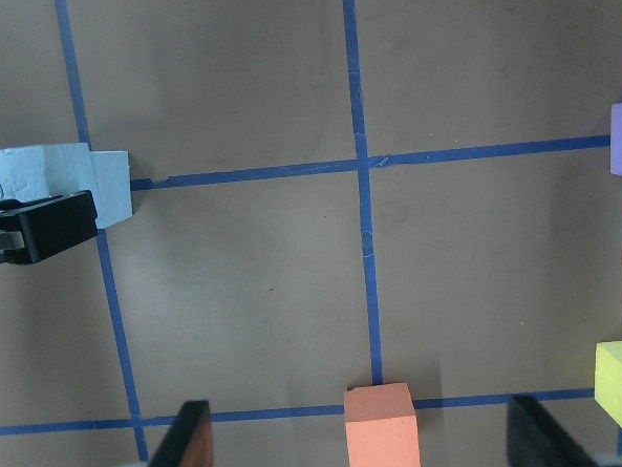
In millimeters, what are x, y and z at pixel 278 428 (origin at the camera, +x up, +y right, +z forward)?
(-195, -32, 487)

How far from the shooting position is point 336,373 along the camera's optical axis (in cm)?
47.1

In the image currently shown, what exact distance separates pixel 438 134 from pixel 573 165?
119mm

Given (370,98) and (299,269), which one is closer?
(370,98)

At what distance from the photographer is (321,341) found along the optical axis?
0.47 m

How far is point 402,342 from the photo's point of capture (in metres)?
0.46

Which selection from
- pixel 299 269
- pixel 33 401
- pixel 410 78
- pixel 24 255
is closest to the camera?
pixel 24 255

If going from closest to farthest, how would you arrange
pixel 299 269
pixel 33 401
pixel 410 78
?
pixel 410 78, pixel 299 269, pixel 33 401

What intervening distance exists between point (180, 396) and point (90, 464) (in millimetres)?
129

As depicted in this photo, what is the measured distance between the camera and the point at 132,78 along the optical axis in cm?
42.3

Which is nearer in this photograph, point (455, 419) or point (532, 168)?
point (532, 168)

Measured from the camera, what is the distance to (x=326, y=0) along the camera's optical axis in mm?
401

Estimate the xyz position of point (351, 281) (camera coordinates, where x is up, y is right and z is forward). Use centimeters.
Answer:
(-4.5, 3.8, 45.1)

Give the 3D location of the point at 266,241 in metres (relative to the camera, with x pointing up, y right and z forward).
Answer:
(-0.008, -0.040, 0.447)

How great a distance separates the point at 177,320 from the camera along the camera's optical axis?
468mm

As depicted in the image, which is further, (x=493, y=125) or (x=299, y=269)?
(x=299, y=269)

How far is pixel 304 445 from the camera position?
1.606ft

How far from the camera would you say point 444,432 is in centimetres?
47.8

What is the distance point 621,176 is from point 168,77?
15.78 inches

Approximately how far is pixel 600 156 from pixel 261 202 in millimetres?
297

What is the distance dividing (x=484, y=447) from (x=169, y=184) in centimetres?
39.5

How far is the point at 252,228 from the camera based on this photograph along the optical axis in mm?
445

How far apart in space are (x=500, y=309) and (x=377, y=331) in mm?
116
